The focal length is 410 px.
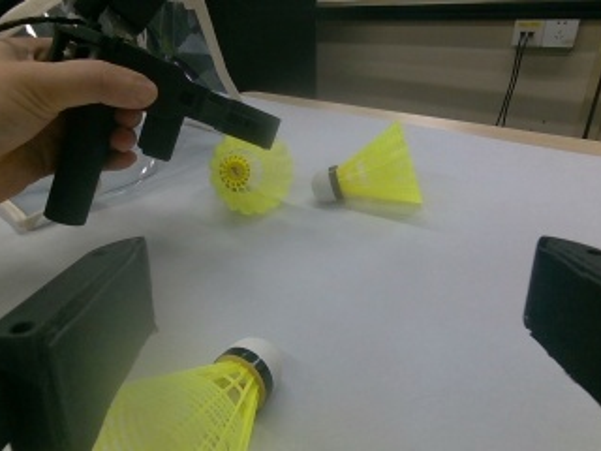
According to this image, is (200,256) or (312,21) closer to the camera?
(200,256)

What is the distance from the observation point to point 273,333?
0.210 metres

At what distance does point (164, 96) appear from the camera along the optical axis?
0.221 metres

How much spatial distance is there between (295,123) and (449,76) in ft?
3.833

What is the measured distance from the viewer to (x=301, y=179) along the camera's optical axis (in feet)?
1.205

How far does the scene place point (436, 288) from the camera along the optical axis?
22.9 centimetres

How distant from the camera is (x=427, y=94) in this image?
60.74 inches

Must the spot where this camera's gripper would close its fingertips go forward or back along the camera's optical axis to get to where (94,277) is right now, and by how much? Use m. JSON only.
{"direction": "back", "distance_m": 0.041}

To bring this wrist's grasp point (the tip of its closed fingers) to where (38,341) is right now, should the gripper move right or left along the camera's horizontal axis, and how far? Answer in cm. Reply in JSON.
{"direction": "left", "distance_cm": 4.5}

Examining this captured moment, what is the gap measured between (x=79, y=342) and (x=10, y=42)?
220 mm

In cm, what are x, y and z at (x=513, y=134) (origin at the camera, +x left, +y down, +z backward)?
(-25.3, -10.8, -48.0)

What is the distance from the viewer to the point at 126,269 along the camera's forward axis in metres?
0.079

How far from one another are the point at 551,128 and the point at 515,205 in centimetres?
129.6

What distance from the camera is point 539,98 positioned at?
1333 millimetres

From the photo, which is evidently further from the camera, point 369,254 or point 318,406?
point 369,254

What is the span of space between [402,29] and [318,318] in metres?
1.527

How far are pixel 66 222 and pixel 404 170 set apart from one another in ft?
0.715

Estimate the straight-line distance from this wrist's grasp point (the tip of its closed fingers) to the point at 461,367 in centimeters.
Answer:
11.0

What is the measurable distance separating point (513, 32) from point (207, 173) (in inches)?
51.32

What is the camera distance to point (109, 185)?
0.375 metres

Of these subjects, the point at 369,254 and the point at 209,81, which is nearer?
the point at 369,254

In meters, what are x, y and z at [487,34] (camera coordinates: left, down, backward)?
(-0.615, -0.628, -1.333)

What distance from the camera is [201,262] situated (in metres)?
0.270

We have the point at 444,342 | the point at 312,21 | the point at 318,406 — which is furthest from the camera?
the point at 312,21

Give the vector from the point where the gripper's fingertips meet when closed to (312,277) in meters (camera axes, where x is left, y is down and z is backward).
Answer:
(0.002, 0.023, -0.134)

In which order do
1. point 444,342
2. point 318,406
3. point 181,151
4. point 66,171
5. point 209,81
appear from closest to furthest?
point 318,406 < point 444,342 < point 66,171 < point 209,81 < point 181,151

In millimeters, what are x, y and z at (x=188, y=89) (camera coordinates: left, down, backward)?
(61, -75, -223)
